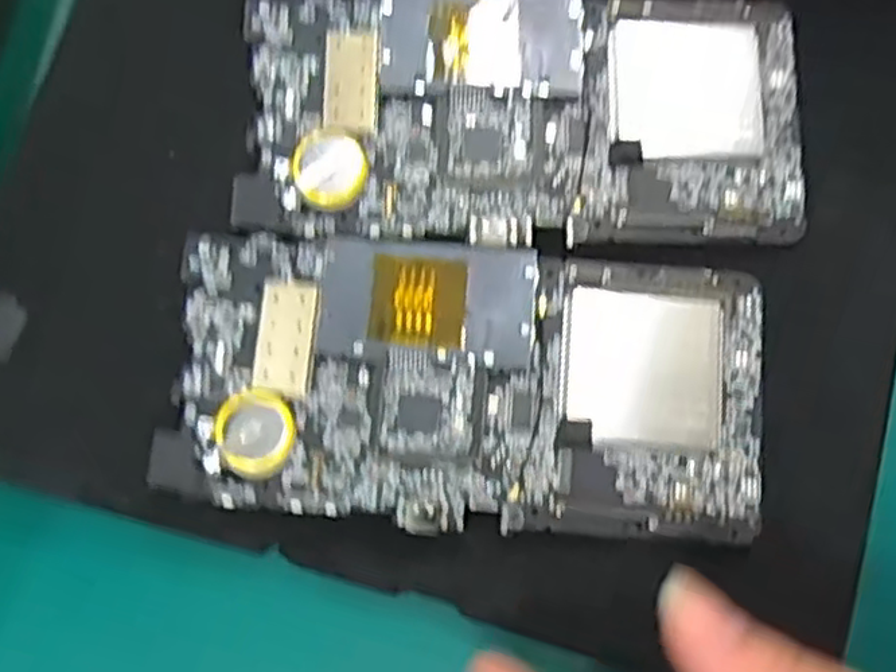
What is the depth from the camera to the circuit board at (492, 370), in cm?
22.4
